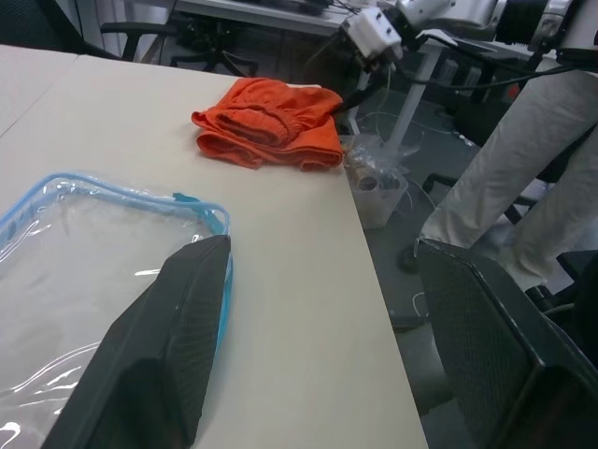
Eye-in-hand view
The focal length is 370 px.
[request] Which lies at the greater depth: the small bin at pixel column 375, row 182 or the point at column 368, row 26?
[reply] The small bin at pixel column 375, row 182 is further.
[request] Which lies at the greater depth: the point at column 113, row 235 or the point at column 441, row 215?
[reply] The point at column 441, row 215 is further.
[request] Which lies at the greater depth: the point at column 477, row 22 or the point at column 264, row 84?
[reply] The point at column 264, row 84 is further.
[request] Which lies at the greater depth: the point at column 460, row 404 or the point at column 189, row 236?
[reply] The point at column 189, row 236 is further.
